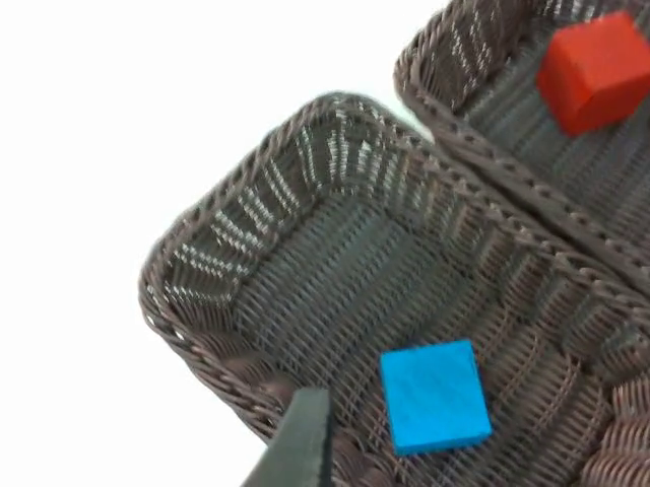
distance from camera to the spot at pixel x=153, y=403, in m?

0.40

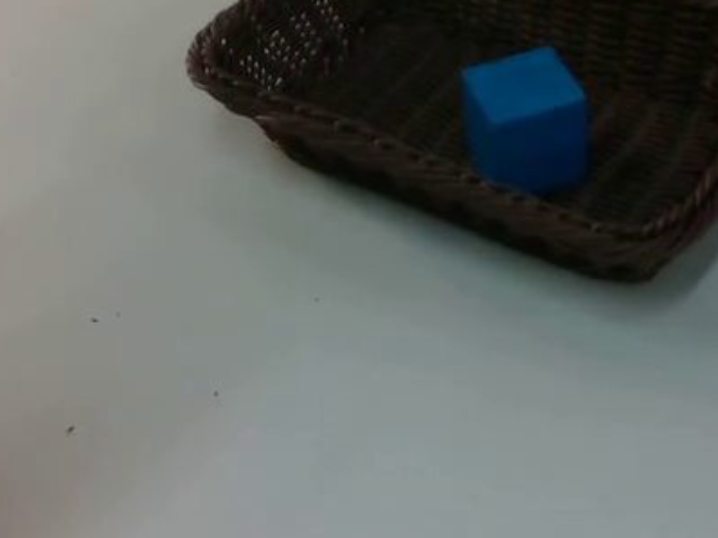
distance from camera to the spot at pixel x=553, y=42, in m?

0.64

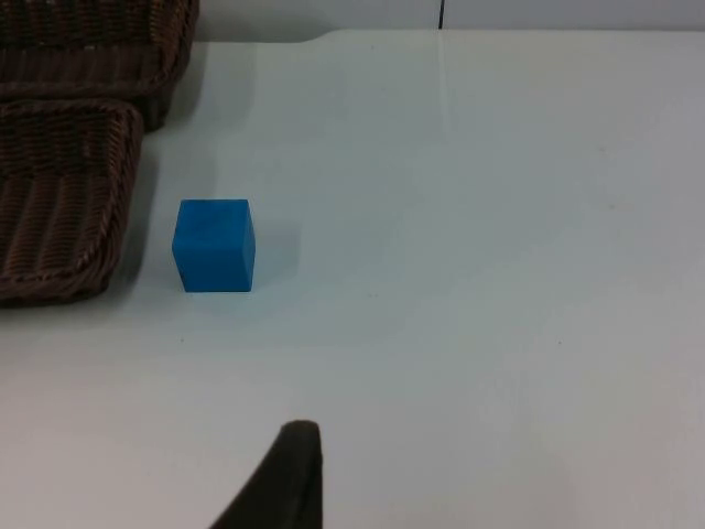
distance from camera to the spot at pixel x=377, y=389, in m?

0.45

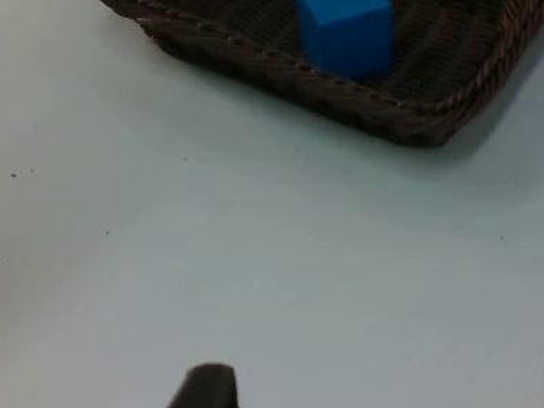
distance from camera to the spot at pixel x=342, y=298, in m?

0.47

